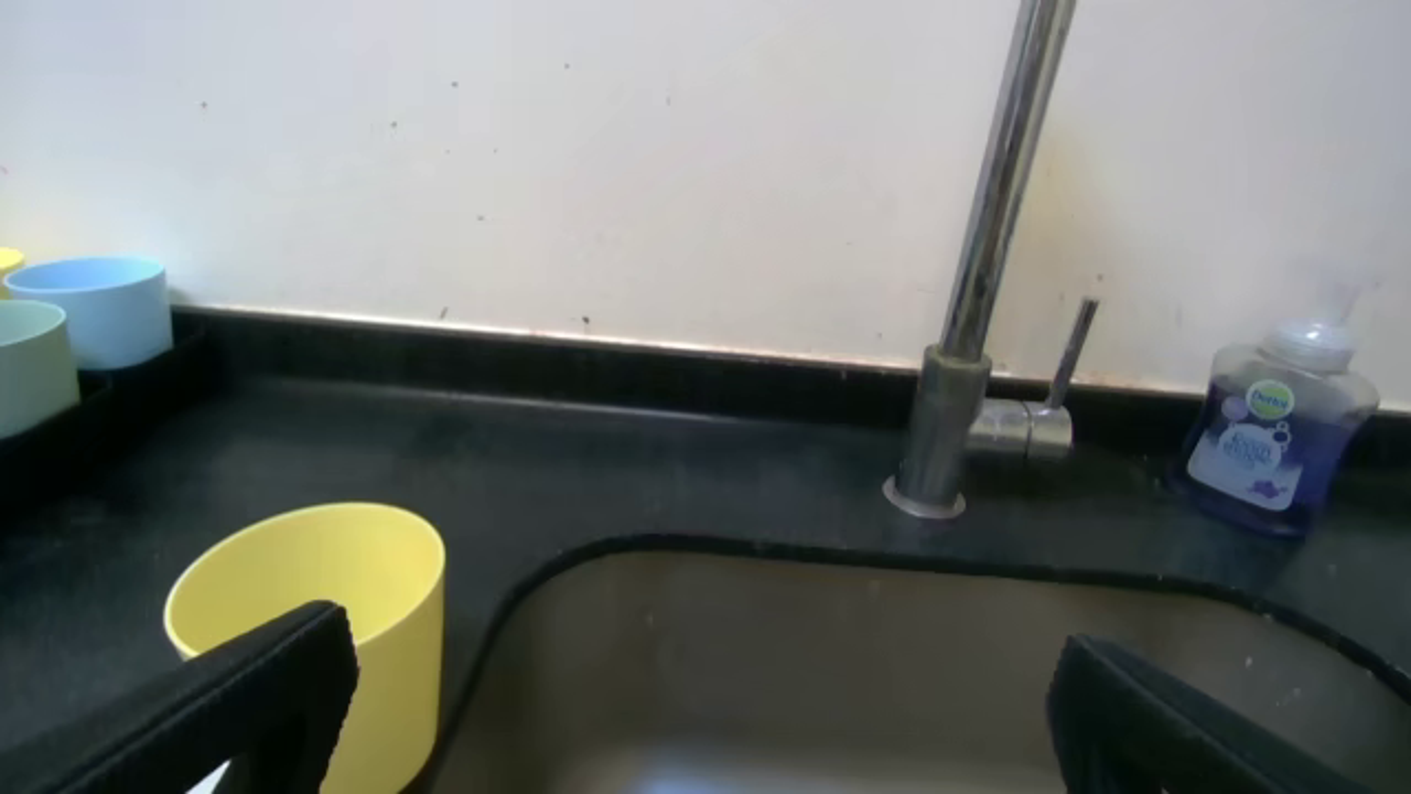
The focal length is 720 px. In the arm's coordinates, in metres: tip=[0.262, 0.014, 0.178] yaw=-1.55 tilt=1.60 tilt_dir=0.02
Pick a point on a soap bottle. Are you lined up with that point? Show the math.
Soap bottle: pixel (1275, 431)
Where the gripper would land if lowered vertically: below the picture
Gap right in the picture ≈ 0.325 m
Gap up in the picture ≈ 0.286 m
Picture right, in the arm's axes = (cos(yaw), sin(yaw)) = (cos(-1.55), sin(-1.55)) = (0.021, -1.000)
Picture up, in the arm's axes = (-sin(yaw), cos(yaw)) = (1.000, 0.021)
Move = gap right × picture right + gap up × picture up = 0.325 × (0.021, -1.000) + 0.286 × (1.000, 0.021) = (0.293, -0.319) m
Goal = tip + move = (0.262, 0.014) + (0.293, -0.319) = (0.555, -0.305) m
Distance to move = √(0.293² + (-0.319)²) = 0.433 m
Lined up (within 0.02 m)? 0.433 ≥ 0.02, so no
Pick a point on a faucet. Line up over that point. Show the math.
Faucet: pixel (995, 263)
Where the gripper would land if lowered vertically: below the picture
Gap right in the picture ≈ 0.150 m
Gap up in the picture ≈ 0.297 m
Picture right, in the arm's axes = (cos(yaw), sin(yaw)) = (cos(-1.55), sin(-1.55)) = (0.021, -1.000)
Picture up, in the arm's axes = (-sin(yaw), cos(yaw)) = (1.000, 0.021)
Move = gap right × picture right + gap up × picture up = 0.150 × (0.021, -1.000) + 0.297 × (1.000, 0.021) = (0.300, -0.144) m
Goal = tip + move = (0.262, 0.014) + (0.300, -0.144) = (0.562, -0.130) m
Distance to move = √(0.300² + (-0.144)²) = 0.333 m
Lined up already (within 0.02 m)? 0.333 ≥ 0.02, so no
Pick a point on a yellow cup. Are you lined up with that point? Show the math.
Yellow cup: pixel (397, 680)
Where the gripper would land if lowered vertically: below the picture
Gap right in the picture ≈ -0.091 m
Gap up in the picture ≈ 0.083 m
Picture right, in the arm's axes = (cos(yaw), sin(yaw)) = (cos(-1.55), sin(-1.55)) = (0.021, -1.000)
Picture up, in the arm's axes = (-sin(yaw), cos(yaw)) = (1.000, 0.021)
Move = gap right × picture right + gap up × picture up = -0.091 × (0.021, -1.000) + 0.083 × (1.000, 0.021) = (0.081, 0.093) m
Goal = tip + move = (0.262, 0.014) + (0.081, 0.093) = (0.343, 0.107) m
Distance to move = √(0.081² + 0.093²) = 0.123 m
Lined up (within 0.02 m)? 0.123 ≥ 0.02, so no
